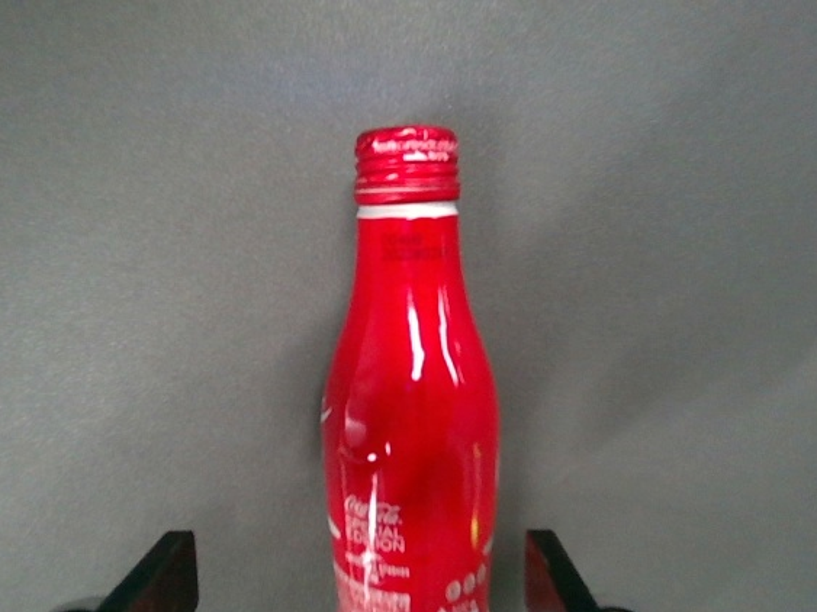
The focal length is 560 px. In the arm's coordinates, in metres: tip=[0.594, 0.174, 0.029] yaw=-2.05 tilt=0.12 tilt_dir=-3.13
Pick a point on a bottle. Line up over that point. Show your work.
Bottle: pixel (409, 412)
Spot straight below the gripper: (354, 540)
Offset right in the image ≈ 0.016 m
Offset up in the image ≈ 0.037 m
Image right, in the arm's axes = (cos(yaw), sin(yaw)) = (cos(-2.05), sin(-2.05)) = (-0.461, -0.887)
Image up, in the arm's axes = (-sin(yaw), cos(yaw)) = (0.887, -0.461)
Move = offset right · image right + offset up · image up = 0.016 · (-0.461, -0.887) + 0.037 · (0.887, -0.461) = (0.025, -0.031) m
New position = tip + move = (0.594, 0.174) + (0.025, -0.031) = (0.619, 0.143) m
Length of the move = √(0.025² + (-0.031)²) = 0.040 m
Lined up already (within 0.02 m)? 0.040 ≥ 0.02, so no
